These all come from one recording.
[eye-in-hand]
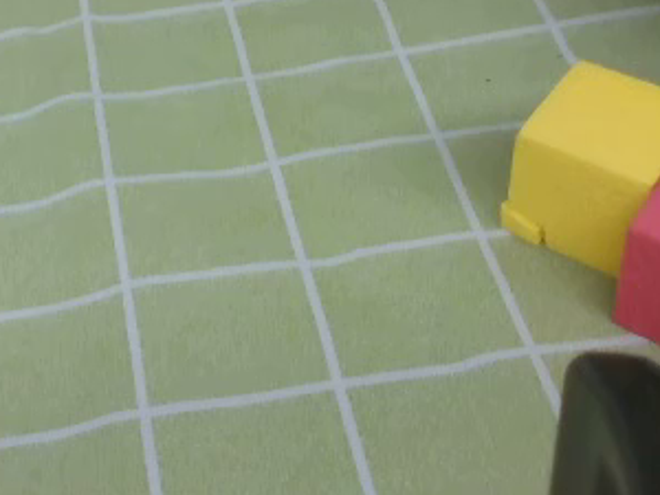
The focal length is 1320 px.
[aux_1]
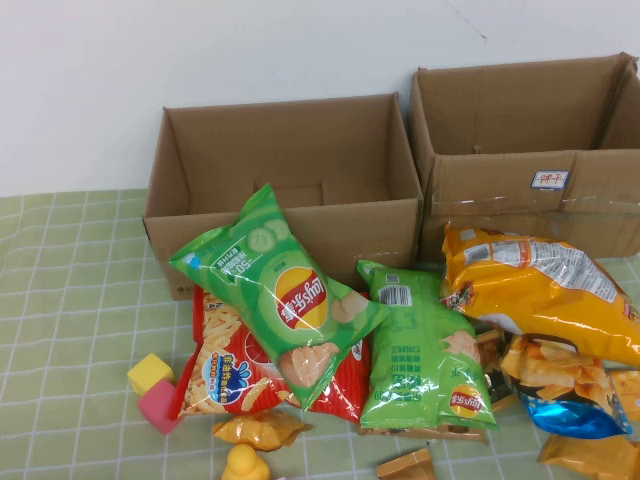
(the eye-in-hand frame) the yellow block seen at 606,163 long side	2 in
